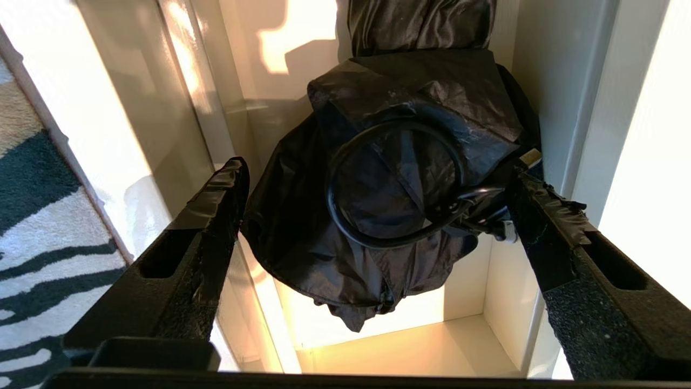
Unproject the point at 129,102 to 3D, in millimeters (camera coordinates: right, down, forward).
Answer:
(-62, -27, 100)

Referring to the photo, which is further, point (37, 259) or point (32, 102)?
point (37, 259)

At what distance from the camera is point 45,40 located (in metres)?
0.086

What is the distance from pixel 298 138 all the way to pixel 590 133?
145mm

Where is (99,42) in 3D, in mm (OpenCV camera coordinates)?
(-64, -40, 90)

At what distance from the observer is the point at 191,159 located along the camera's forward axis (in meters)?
0.141

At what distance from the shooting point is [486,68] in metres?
0.163

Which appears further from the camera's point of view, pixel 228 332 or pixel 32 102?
pixel 32 102

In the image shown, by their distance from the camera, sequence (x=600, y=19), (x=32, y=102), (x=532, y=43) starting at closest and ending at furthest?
(x=600, y=19) < (x=532, y=43) < (x=32, y=102)

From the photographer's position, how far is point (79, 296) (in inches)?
23.74

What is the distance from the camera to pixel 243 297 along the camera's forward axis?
0.591 feet

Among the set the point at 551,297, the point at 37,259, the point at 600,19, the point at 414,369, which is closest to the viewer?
the point at 551,297

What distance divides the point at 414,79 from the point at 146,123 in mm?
102

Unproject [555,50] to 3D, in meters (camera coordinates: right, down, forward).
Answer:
(0.111, -0.077, 0.182)

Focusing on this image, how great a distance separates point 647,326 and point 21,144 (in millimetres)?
653

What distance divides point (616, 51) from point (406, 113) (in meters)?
0.075

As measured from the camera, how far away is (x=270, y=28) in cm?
19.9

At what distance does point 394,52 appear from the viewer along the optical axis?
6.54 inches

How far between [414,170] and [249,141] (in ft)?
0.349

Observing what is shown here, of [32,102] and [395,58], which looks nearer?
[395,58]

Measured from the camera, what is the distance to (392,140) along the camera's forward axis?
0.149 metres

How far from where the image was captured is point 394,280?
198 millimetres

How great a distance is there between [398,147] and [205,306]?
0.325ft
